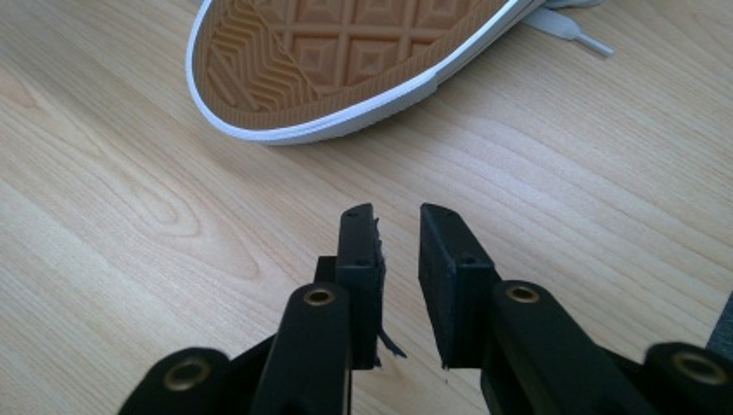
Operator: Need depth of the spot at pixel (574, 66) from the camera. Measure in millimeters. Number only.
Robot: 191
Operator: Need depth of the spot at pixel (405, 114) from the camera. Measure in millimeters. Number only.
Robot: 190
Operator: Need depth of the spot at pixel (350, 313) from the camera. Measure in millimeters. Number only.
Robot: 68
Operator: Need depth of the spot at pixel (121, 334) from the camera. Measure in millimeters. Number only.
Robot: 173
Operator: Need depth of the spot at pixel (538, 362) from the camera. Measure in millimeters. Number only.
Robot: 54
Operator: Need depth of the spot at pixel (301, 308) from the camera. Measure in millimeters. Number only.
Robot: 68
